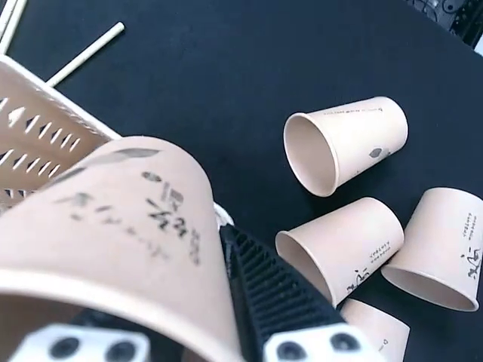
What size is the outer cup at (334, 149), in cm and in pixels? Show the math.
True size: about 10.7 cm
Endpoints: (288, 159), (407, 135)
Size in the image = sqrt((407 - 288)^2 + (159 - 135)^2) = 121 px
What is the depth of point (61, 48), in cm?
31.5
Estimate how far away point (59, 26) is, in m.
0.317
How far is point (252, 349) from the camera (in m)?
0.083
